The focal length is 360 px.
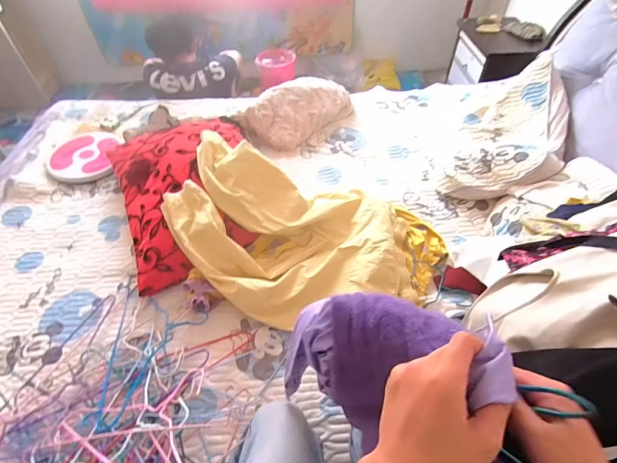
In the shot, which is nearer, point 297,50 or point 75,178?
point 75,178

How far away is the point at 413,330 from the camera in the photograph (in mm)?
356

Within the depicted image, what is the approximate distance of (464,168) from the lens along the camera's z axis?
1.137m

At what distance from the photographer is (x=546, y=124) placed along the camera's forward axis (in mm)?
1196

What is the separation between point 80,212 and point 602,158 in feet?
5.307

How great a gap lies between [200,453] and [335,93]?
1256 millimetres

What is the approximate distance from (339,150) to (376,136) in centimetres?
16.2

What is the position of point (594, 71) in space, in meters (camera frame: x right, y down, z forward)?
(0.984, -0.551, 1.228)

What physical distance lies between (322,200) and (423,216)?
0.330 metres

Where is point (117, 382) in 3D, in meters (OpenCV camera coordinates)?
(-0.409, 0.324, 0.766)

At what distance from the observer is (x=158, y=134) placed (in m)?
1.159

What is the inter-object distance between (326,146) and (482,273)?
0.714 meters

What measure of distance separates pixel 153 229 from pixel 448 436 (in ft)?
2.895

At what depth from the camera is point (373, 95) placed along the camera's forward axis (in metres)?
1.529

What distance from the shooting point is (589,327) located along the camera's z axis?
0.490 m

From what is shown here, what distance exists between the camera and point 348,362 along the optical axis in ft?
1.279

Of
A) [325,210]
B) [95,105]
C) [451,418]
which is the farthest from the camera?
[95,105]

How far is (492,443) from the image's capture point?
25.1 cm

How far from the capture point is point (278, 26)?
228.7 cm

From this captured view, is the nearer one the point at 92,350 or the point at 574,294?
the point at 574,294

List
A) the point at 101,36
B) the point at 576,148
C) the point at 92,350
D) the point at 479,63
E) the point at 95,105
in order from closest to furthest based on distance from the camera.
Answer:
the point at 92,350 < the point at 576,148 < the point at 95,105 < the point at 479,63 < the point at 101,36

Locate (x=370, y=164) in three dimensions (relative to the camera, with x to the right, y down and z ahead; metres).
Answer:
(0.227, -0.245, 1.298)
